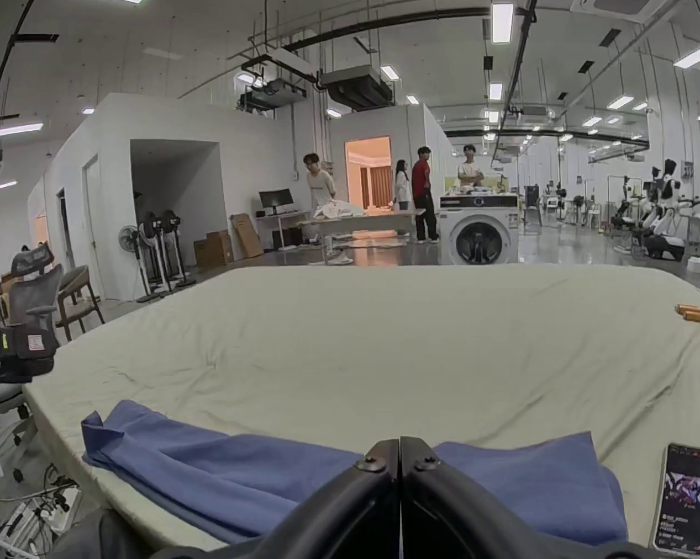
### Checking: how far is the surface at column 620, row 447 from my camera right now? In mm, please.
roughly 229 millimetres

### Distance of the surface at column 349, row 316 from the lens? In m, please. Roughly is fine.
roughly 0.77 metres

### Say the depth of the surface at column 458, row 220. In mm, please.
roughly 2212 millimetres

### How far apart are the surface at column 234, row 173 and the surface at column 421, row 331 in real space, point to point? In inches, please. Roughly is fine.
roughly 248 inches

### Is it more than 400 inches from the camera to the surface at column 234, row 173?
nope

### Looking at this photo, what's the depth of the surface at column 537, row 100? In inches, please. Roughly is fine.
roughly 269 inches

